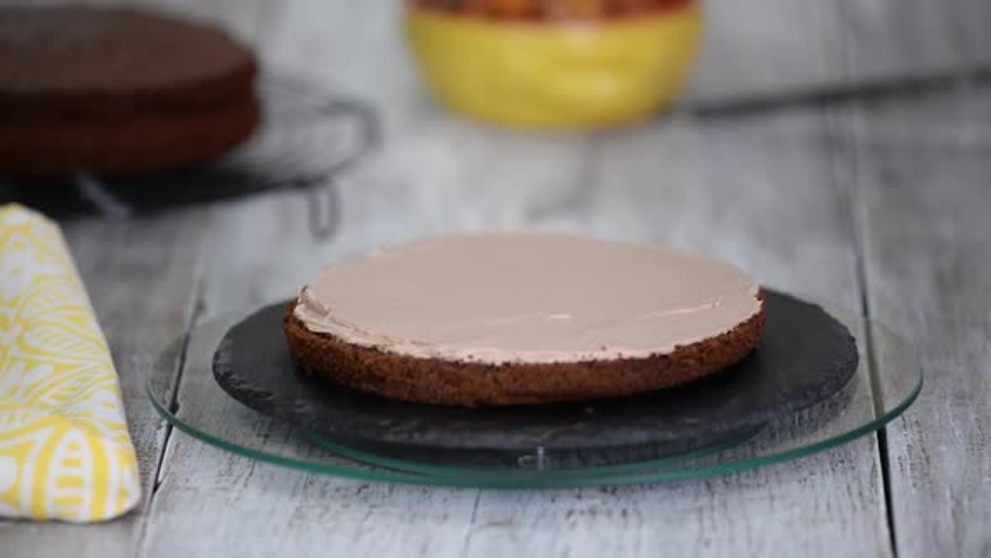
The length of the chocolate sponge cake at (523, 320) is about 20.2 centimetres.
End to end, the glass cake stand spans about 30.7 centimetres.
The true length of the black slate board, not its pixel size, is 25.4 centimetres.
